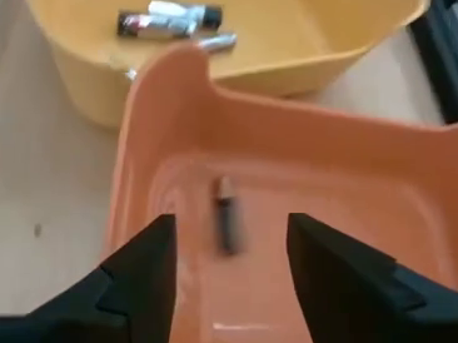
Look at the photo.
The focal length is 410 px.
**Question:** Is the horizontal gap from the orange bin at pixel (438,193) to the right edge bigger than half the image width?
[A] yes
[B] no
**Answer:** [B]

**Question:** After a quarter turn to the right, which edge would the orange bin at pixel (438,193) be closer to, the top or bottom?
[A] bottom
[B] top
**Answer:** [A]

